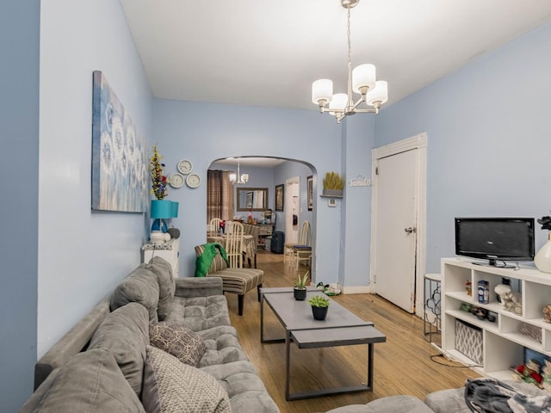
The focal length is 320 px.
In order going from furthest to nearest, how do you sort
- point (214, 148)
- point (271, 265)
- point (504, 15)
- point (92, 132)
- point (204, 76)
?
point (271, 265) > point (214, 148) > point (204, 76) > point (504, 15) > point (92, 132)

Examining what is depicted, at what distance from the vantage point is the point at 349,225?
16.2 feet

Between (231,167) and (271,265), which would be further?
(231,167)

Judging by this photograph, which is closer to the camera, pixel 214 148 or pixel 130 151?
pixel 130 151

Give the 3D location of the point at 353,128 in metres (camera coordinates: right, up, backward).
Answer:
(1.21, 1.21, -4.95)

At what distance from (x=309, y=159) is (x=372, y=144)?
3.30 ft

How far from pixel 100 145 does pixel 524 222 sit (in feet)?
9.81

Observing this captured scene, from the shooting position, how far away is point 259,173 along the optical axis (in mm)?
10227

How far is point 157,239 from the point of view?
3.49 metres

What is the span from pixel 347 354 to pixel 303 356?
40 cm

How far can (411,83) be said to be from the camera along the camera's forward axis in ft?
12.5

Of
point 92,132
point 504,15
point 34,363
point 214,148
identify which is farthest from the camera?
point 214,148

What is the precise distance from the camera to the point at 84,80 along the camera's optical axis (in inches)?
62.1

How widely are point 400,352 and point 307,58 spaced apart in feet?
9.82

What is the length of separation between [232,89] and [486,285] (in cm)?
350

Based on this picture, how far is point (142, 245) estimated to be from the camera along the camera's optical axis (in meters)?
3.44

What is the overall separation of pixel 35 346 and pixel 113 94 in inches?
61.7

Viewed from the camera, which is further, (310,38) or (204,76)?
(204,76)

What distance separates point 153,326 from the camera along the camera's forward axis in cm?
187

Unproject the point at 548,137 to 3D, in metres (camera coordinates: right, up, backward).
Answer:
(2.14, 0.54, -2.50)

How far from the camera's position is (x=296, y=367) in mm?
2633

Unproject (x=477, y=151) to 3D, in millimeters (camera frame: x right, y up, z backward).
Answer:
(1998, 541, -3160)

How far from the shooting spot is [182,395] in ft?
3.67
